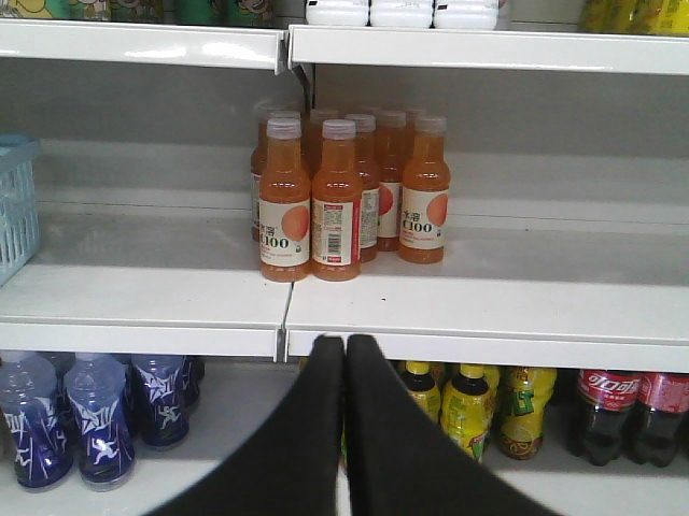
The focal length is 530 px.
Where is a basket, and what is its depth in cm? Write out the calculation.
Location: (19, 237)
Endpoints: (20, 134), (20, 268)
Span in the image = 268 − 134 = 134 px
Real span ≈ 16.9 cm
Distance = focal length × real span / span in the image = 530 × 16.9 / 134 = 66.8 cm
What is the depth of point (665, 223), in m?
0.870
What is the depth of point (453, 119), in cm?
82.9
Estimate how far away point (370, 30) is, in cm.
44.9
